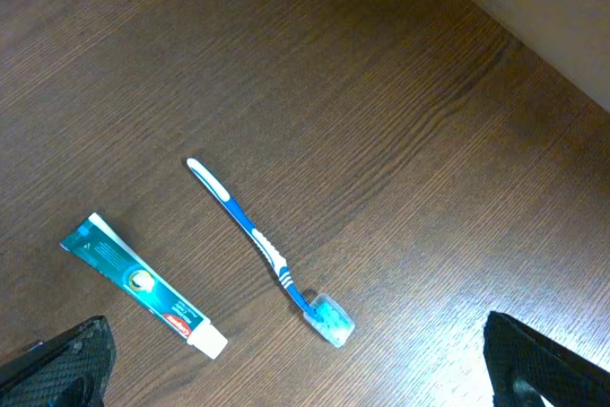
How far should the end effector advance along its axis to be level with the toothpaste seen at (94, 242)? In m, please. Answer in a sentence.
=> Along the gripper's pointing direction, the toothpaste seen at (94, 242) lies ahead of the fingertips by 0.166 metres.
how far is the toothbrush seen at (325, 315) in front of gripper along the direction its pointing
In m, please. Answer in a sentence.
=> In the gripper's forward direction, the gap from the tips to the toothbrush seen at (325, 315) measures 0.140 metres.
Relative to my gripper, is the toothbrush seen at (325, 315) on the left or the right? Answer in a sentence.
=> Relative to my fingers, the toothbrush seen at (325, 315) is on my right.
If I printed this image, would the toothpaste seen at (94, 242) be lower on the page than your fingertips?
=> No.
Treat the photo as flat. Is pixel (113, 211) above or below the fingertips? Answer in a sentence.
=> Pixel (113, 211) appears above the fingertips in the photo.
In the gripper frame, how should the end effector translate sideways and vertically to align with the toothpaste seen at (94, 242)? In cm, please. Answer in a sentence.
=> The alignment correction needed for the toothpaste seen at (94, 242) in the gripper's own frame is 14.8 centimetres to the left and 7.1 centimetres down.
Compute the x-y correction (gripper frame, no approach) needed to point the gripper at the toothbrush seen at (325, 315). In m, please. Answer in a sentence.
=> The alignment correction needed for the toothbrush seen at (325, 315) in the tool frame is 0.027 metres to the right and 0.118 metres down.
